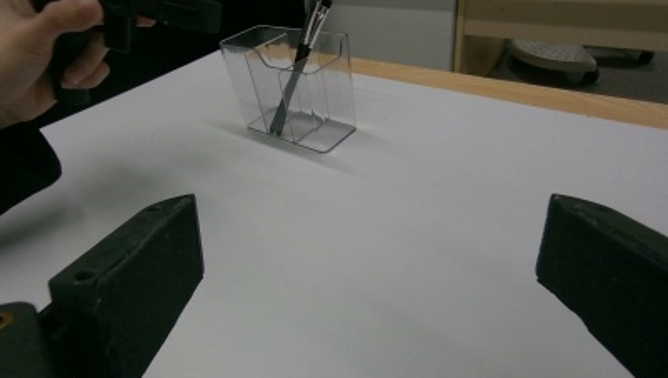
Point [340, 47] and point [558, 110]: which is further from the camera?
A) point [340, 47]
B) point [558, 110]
B

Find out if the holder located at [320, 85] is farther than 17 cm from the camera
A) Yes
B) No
A

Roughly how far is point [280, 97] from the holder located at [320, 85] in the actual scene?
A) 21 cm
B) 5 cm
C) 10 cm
B

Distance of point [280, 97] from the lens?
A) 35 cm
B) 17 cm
A

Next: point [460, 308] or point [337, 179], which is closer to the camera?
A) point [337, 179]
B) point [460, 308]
B

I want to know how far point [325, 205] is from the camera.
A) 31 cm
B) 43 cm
A

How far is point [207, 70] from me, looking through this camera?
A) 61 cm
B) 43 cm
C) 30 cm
A

